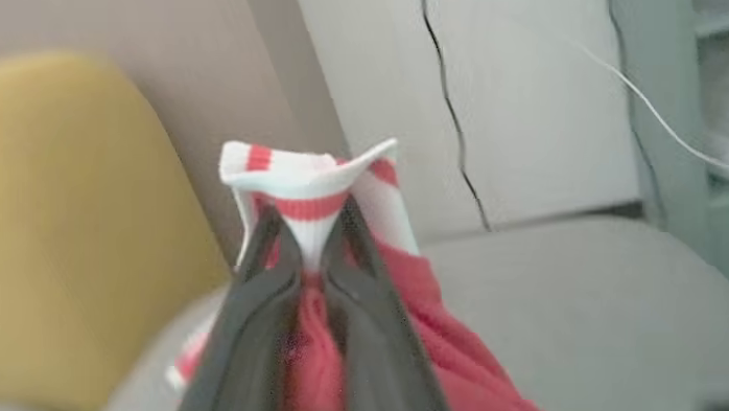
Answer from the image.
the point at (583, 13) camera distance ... 892 millimetres.
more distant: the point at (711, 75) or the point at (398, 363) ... The point at (711, 75).
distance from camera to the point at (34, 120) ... 501 millimetres.
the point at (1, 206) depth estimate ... 490 millimetres.
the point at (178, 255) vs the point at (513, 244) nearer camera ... The point at (513, 244).
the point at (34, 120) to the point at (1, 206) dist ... 96 millimetres.
